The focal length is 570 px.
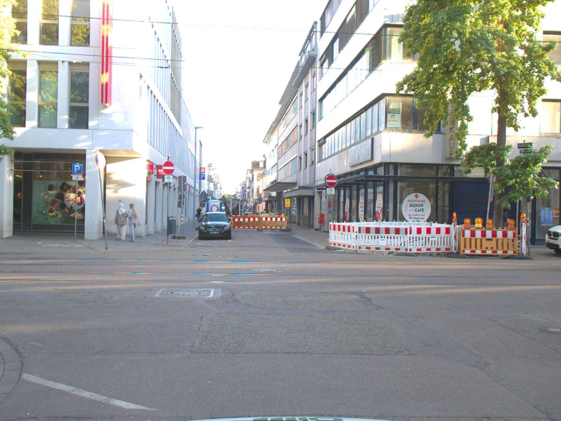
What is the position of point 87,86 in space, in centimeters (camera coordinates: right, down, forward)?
(-871, -533, 2535)

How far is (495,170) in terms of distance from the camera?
71.7ft

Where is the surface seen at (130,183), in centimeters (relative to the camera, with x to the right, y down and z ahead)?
(-756, -128, 2832)

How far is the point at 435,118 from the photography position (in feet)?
73.6

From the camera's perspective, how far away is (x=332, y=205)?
40.1 metres

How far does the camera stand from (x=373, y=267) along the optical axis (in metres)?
16.2

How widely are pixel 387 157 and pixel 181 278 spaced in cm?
1566

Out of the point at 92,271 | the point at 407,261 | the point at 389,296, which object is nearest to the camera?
the point at 389,296

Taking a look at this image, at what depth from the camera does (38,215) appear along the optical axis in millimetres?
28157

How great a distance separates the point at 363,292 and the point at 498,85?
49.2ft

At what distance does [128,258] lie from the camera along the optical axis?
60.9 feet

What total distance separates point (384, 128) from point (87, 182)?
13744 millimetres

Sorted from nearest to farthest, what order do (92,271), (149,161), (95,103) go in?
1. (92,271)
2. (95,103)
3. (149,161)

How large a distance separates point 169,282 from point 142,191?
55.2 ft

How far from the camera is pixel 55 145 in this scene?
24626 millimetres

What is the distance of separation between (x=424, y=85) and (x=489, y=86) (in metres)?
3.36

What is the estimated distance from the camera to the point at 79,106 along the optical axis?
24913mm

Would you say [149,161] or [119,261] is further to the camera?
[149,161]

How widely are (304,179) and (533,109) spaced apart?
32.0 meters

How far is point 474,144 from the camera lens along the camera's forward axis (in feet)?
87.6

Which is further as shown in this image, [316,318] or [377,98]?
[377,98]

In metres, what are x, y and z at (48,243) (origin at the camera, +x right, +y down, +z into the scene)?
(-9.92, 1.35, 24.03)
